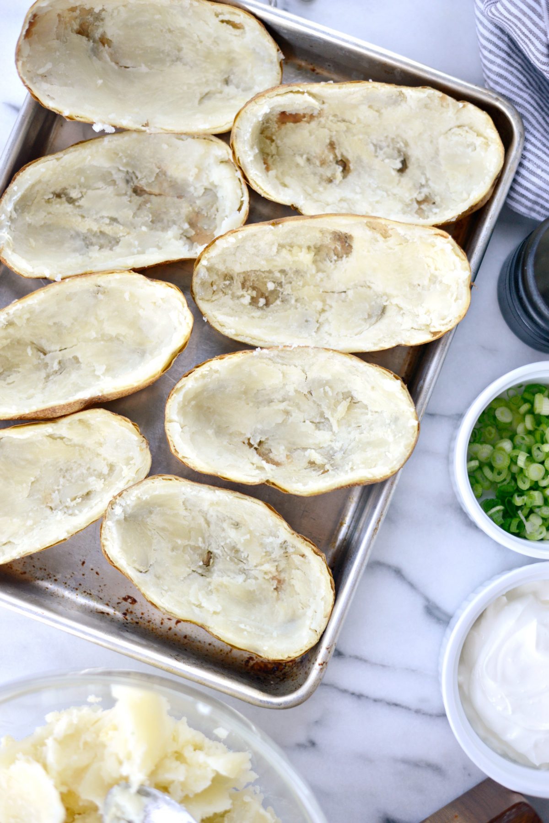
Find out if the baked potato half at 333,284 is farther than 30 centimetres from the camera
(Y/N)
Y.
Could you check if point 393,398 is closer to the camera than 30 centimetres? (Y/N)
N.
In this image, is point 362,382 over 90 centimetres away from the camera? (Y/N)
N.
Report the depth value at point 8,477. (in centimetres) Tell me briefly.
Somewhere near 45.9 centimetres.
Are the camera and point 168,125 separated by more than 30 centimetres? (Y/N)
Y.
